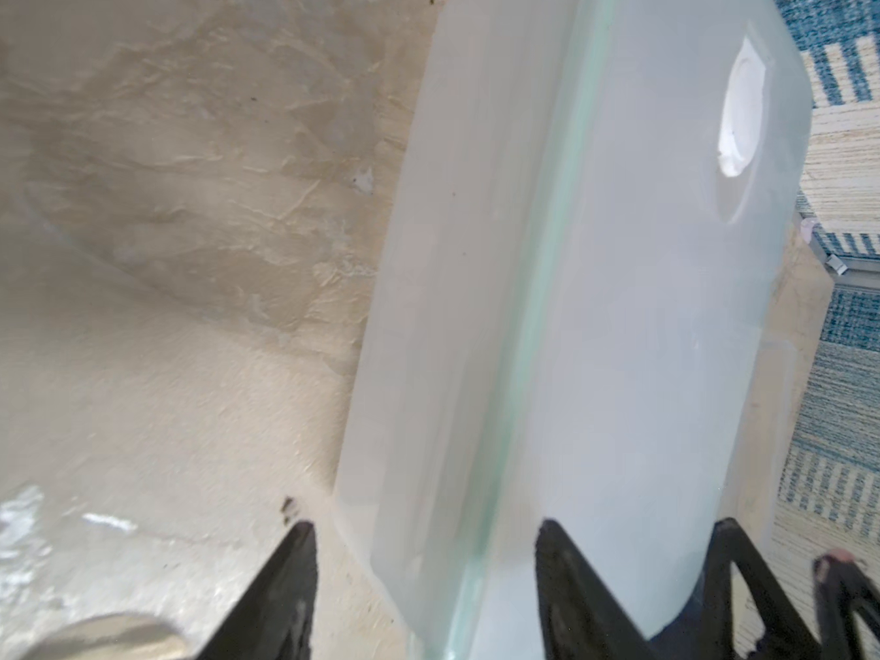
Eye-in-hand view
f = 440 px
[INFO] TCP delta to the translucent rectangular plastic tub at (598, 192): right 0.038 metres, then up 0.062 metres, then forward 0.035 metres
